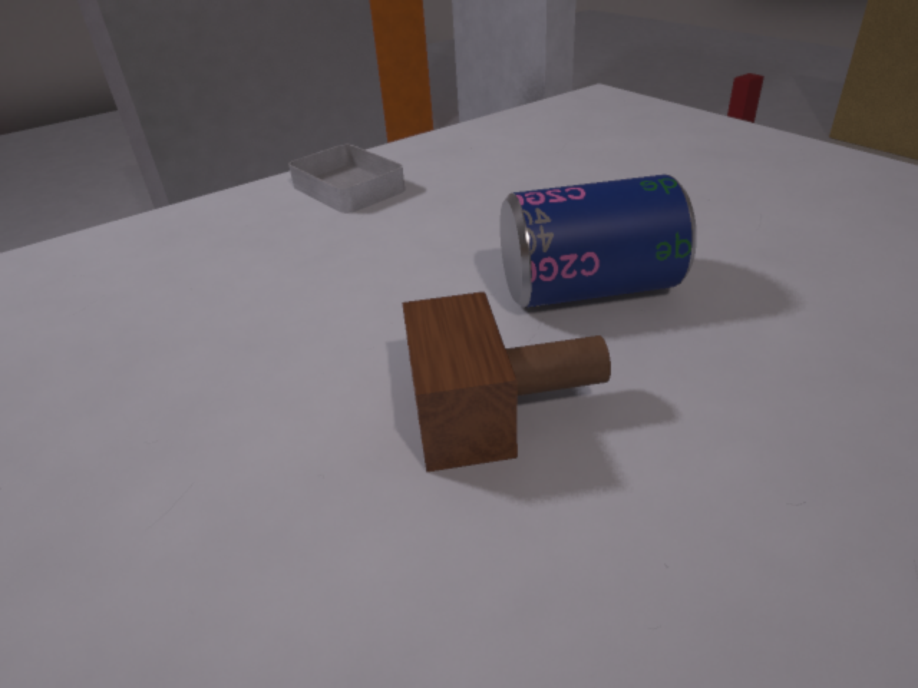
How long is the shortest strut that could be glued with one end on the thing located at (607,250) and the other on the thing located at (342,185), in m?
0.174

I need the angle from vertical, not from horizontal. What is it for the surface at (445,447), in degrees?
0

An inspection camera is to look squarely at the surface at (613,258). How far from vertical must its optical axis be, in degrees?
80

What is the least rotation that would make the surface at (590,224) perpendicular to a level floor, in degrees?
45

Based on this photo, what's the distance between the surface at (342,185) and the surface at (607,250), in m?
0.319

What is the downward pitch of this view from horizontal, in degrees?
37

